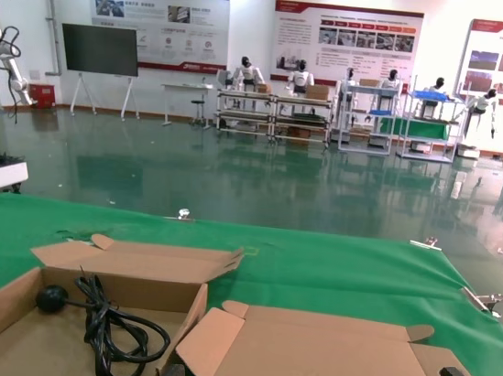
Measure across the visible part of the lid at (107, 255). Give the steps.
Physical size ≈ 31.2 cm
Edge pixels: (36, 248), (235, 268)
Apparent size = √((235 − 36)² + (268 − 248)²) = 200 px
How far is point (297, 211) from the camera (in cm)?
352.2
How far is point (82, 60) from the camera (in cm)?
664.4
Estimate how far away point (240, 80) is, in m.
6.756
